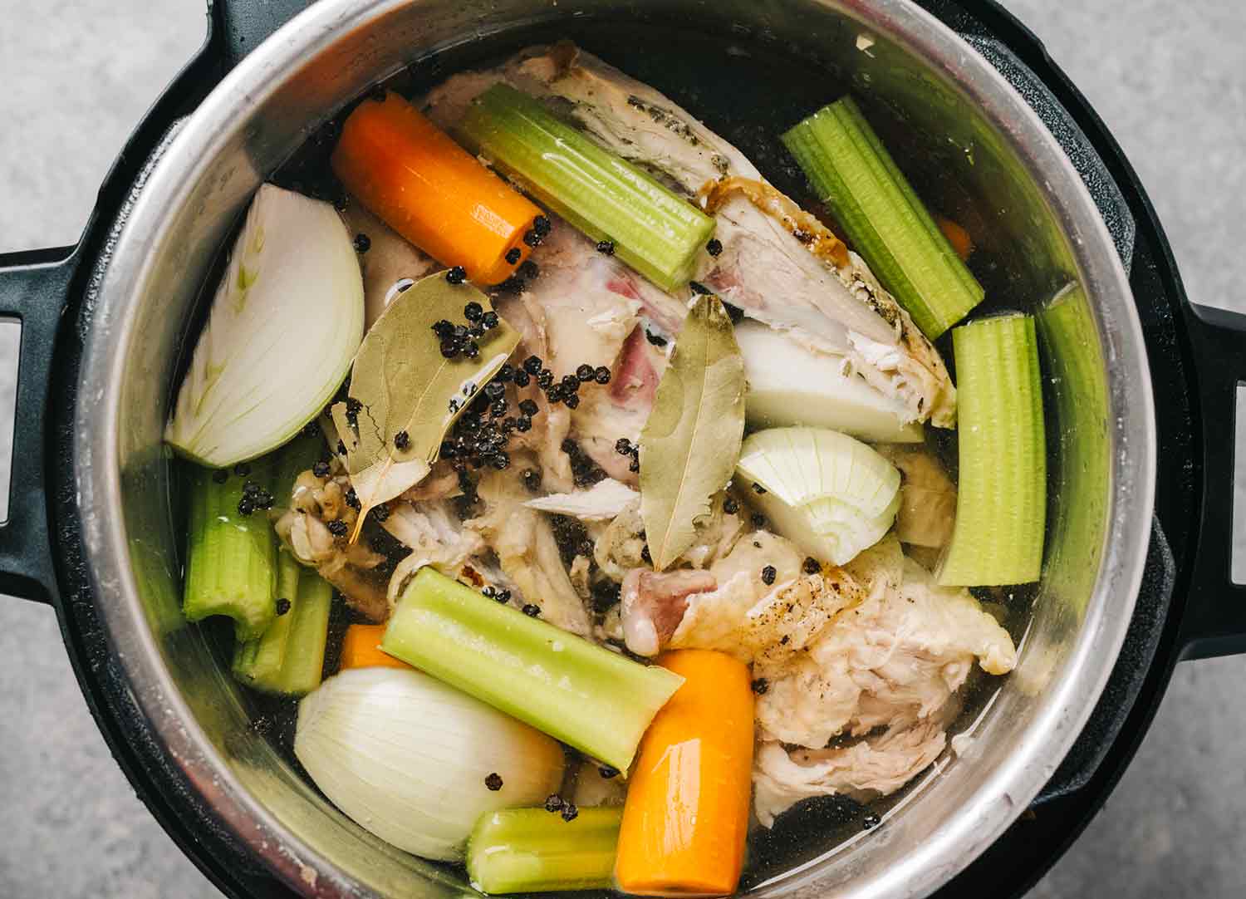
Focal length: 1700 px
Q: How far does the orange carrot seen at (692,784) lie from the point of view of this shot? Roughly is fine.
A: 40 cm
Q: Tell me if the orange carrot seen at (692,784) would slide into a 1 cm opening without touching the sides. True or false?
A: false
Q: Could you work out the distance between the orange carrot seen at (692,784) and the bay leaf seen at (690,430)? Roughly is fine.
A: 8 cm
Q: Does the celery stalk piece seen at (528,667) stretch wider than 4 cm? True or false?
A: false
